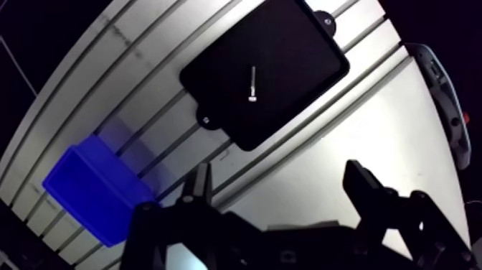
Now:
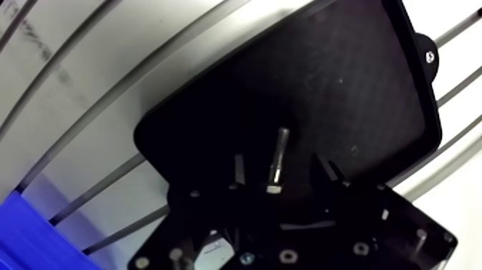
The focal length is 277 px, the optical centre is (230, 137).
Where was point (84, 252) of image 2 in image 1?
[139, 176]
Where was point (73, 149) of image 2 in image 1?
[141, 94]
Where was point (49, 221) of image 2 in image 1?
[117, 153]
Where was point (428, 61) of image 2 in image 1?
[327, 24]
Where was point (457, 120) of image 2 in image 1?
[365, 57]
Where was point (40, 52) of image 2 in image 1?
[123, 41]
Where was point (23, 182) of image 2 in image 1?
[100, 126]
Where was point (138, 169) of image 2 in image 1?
[180, 101]
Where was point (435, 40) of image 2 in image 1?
[332, 14]
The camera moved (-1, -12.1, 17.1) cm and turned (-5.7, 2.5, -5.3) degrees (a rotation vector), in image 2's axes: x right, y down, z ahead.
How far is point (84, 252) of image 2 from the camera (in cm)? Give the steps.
Same point in image 1: (139, 176)
Lens distortion: too large to triangulate
Estimated depth ~ 25.7 cm
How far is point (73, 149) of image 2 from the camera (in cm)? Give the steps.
Same point in image 1: (141, 94)
Lens distortion: too large to triangulate
Estimated depth ~ 19.7 cm
